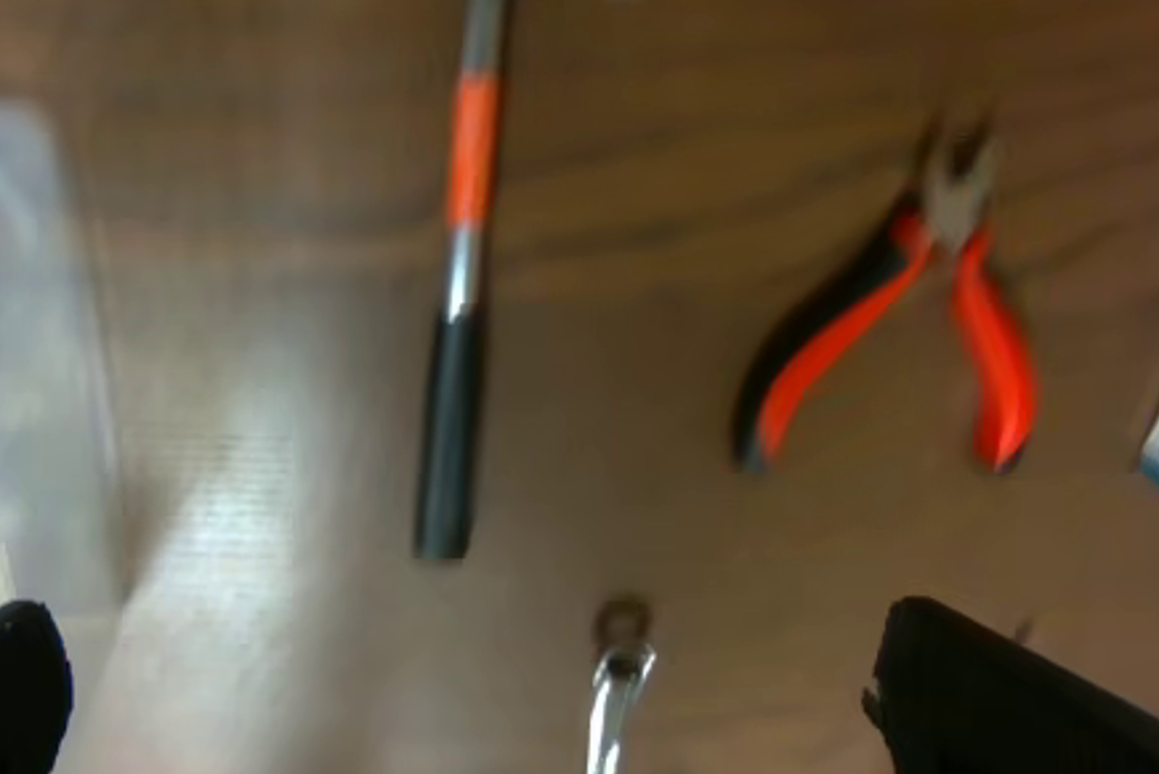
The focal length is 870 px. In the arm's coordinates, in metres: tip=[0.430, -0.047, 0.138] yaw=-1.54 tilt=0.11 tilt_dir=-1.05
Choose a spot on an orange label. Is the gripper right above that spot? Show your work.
Orange label: at (477, 89)
Spot straight below the gripper: (402, 280)
Offset right in the picture ≈ 0.018 m
Offset up in the picture ≈ 0.050 m
Picture right, in the arm's axes = (cos(yaw), sin(yaw)) = (cos(-1.54), sin(-1.54)) = (0.031, -1.000)
Picture up, in the arm's axes = (-sin(yaw), cos(yaw)) = (1.000, 0.031)
Move = offset right × picture right + offset up × picture up = 0.018 × (0.031, -1.000) + 0.050 × (1.000, 0.031) = (0.051, -0.016) m
Goal = tip + move = (0.430, -0.047) + (0.051, -0.016) = (0.481, -0.063) m
Distance to move = √(0.051² + (-0.016)²) = 0.053 m
Lined up (within 0.02 m)? 0.053 ≥ 0.02, so no
